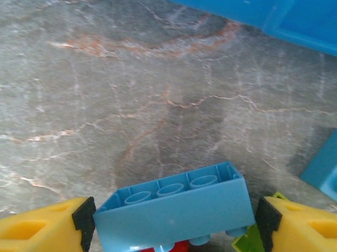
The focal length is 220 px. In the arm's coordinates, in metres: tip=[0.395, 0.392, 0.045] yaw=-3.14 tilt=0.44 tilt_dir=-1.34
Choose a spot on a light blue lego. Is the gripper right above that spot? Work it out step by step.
Light blue lego: pixel (173, 218)
Going straight down, the gripper lands at: (176, 206)
Gap right in the image ≈ 0.000 m
Gap up in the image ≈ -0.001 m
Image right, in the arm's axes = (cos(yaw), sin(yaw)) = (cos(-3.14), sin(-3.14)) = (-1.000, -0.002)
Image up, in the arm's axes = (-sin(yaw), cos(yaw)) = (0.002, -1.000)
Move = gap right * image right + gap up * image up = 0.000 * (-1.000, -0.002) + (-0.001) * (0.002, -1.000) = (0.000, 0.001) m
New position = tip + move = (0.395, 0.392) + (0.000, 0.001) = (0.395, 0.393) m
Distance to move = sqrt(0.000^2 + 0.001^2) = 0.001 m
Lined up (within 0.02 m)? 0.001 < 0.02, so yes
